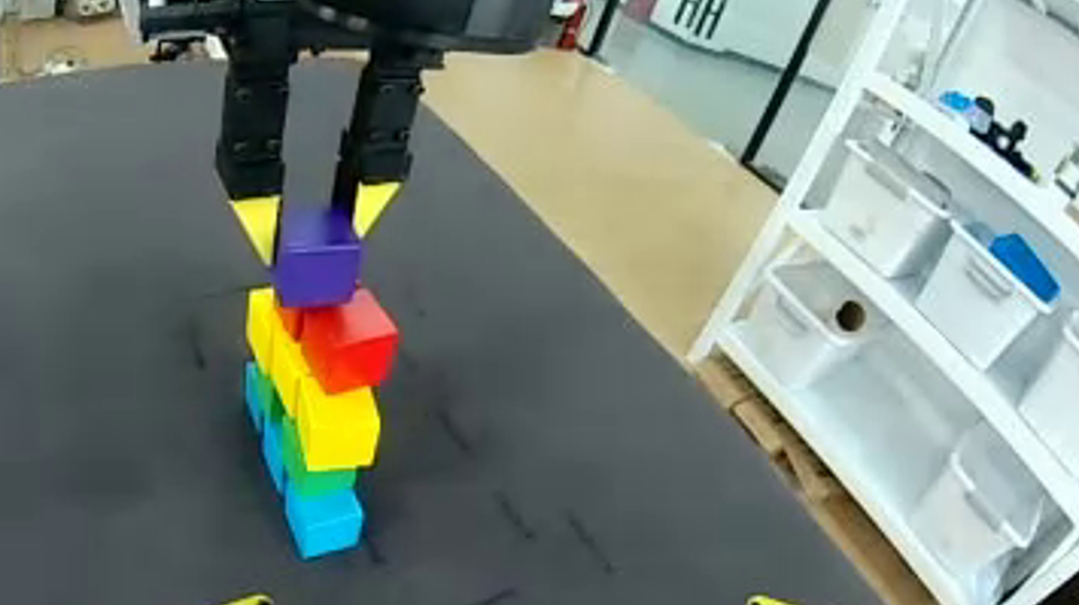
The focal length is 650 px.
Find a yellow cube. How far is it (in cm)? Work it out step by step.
Location: (335, 421)
Endpoints: (300, 424), (379, 418)
Size in pixels = √((379 − 300)² + (424 − 418)²) = 79 px
Actual size ≈ 3.4 cm
Distance from the camera = focal length × actual size ÷ size in pixels = 650 × 3.4 ÷ 79 = 28.0 cm
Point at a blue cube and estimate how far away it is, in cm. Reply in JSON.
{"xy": [326, 524], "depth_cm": 29.0}
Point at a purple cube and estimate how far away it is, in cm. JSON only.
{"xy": [320, 253], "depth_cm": 23.1}
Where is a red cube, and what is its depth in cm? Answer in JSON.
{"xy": [348, 342], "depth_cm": 25.0}
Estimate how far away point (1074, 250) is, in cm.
94.6
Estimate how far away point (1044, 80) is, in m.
1.163
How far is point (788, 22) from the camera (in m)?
2.777
